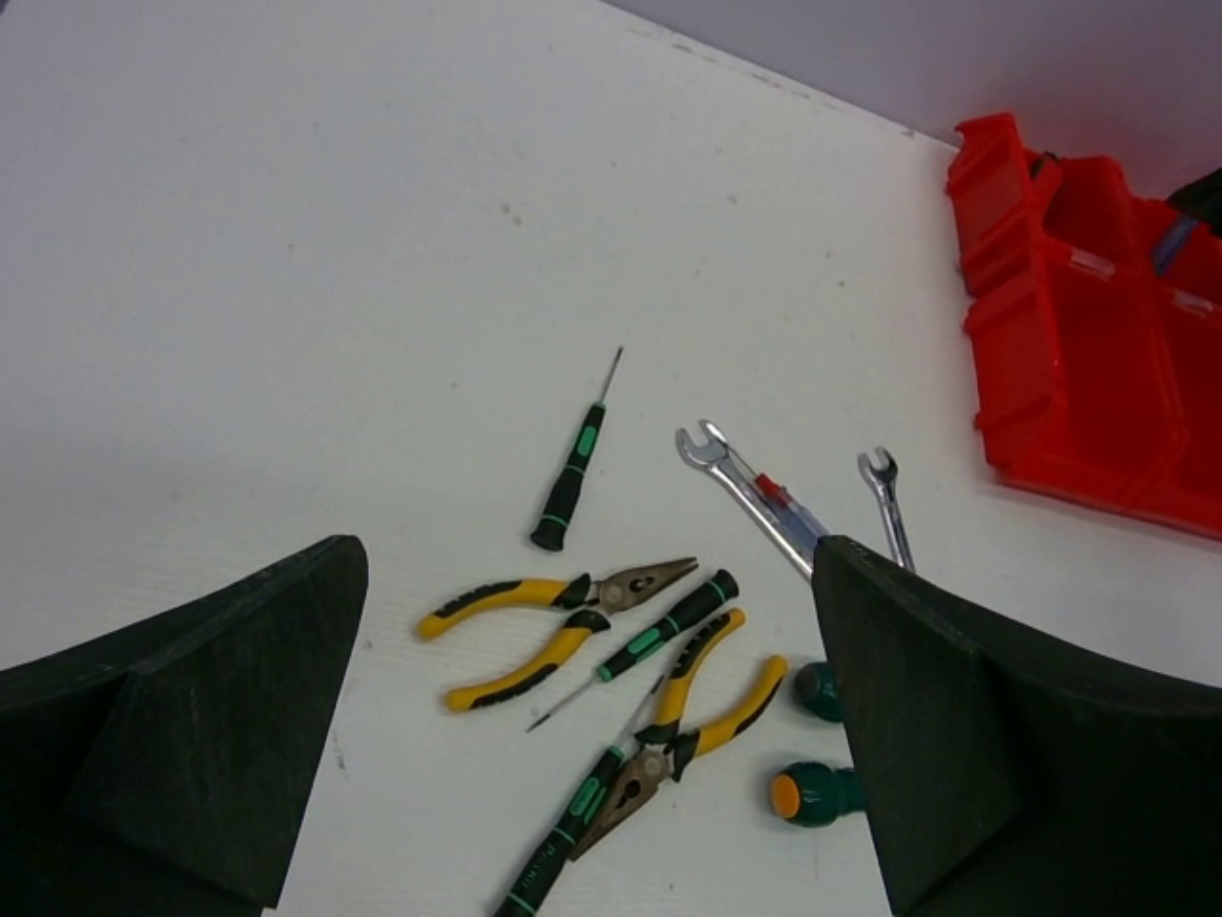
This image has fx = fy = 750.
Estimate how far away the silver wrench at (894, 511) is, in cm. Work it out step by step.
Physical size ~ 7.1 cm
Opposite edges: (877, 465), (914, 561)
Size in the image = sqrt((914 - 877)**2 + (561 - 465)**2) = 103 px
Distance = focal length * physical size / size in the image = 750 * 7.1 / 103 = 51.7 cm
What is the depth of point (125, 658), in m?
0.085
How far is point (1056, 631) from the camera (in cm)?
53.7
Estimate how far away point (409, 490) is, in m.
0.404
